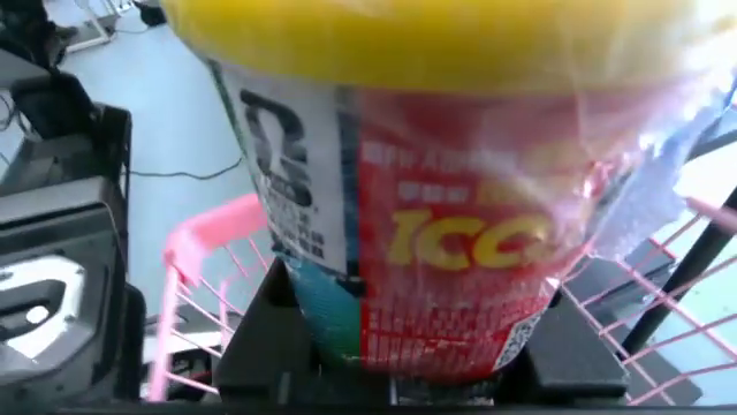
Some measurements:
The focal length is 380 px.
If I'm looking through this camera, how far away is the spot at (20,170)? about 19.8 inches
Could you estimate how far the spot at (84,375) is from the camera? about 13.2 inches
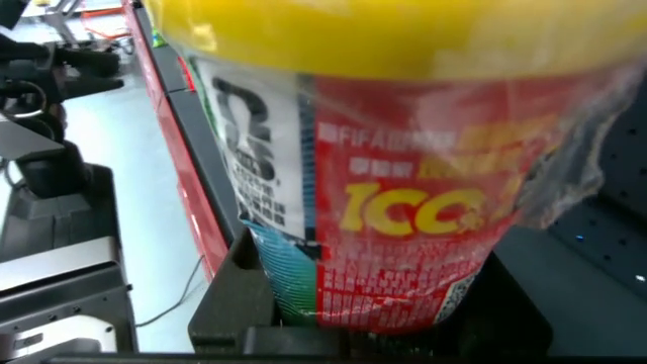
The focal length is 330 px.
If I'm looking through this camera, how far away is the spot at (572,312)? about 11.4 inches
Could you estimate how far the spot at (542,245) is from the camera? about 13.7 inches
